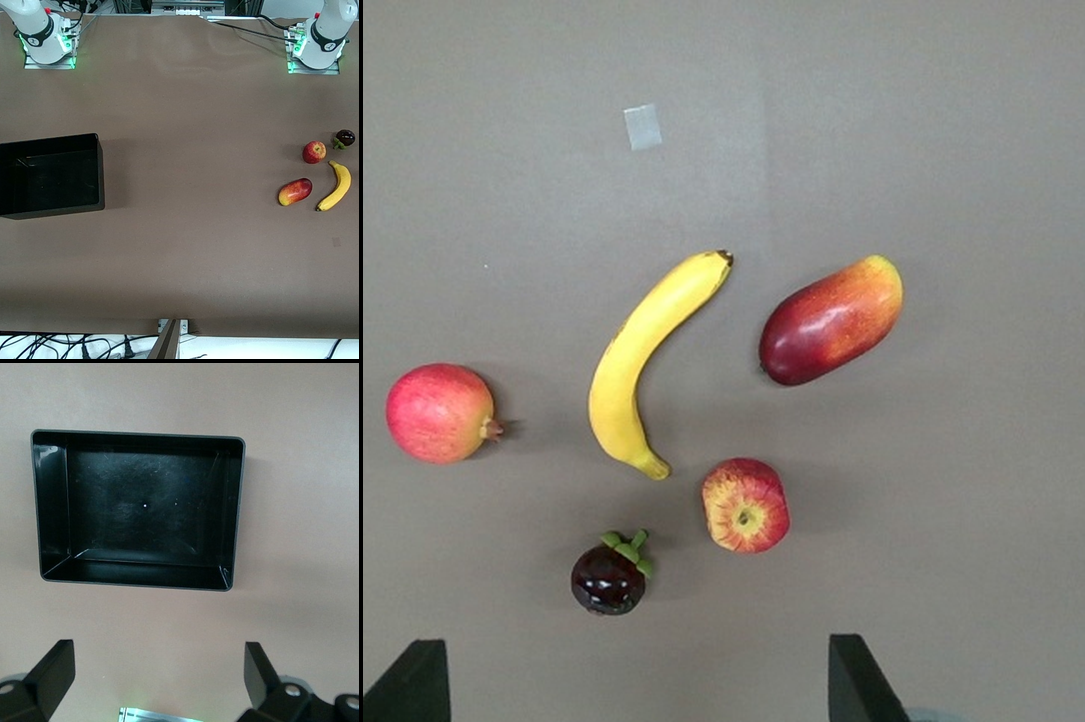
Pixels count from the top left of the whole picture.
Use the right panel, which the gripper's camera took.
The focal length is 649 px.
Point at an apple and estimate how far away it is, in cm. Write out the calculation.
Position in the image: (745, 505)
Edges: (738, 460), (754, 553)
Apparent size = √((754 − 738)² + (553 − 460)²) = 94 px
True size ≈ 7.3 cm
Distance = focal length × true size ÷ apparent size = 649 × 7.3 ÷ 94 = 50.4 cm
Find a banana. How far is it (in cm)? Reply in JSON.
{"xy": [644, 353], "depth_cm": 49.1}
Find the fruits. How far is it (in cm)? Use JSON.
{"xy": [609, 581], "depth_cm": 51.7}
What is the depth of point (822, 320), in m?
0.461
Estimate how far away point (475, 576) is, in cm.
57.2
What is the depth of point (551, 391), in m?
0.534
